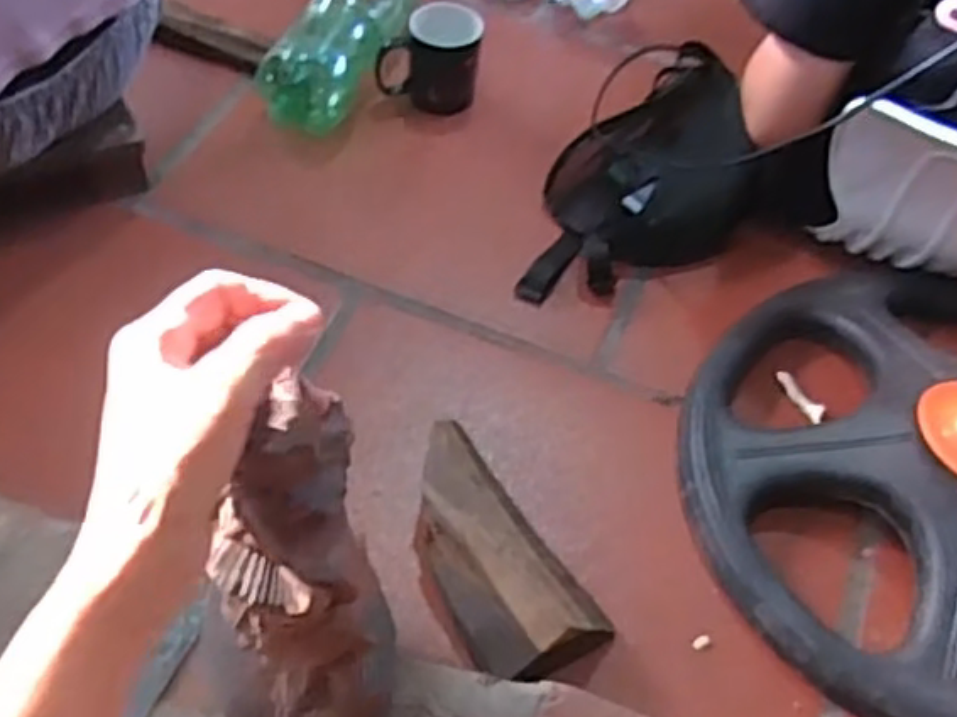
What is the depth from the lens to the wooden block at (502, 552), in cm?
84.9
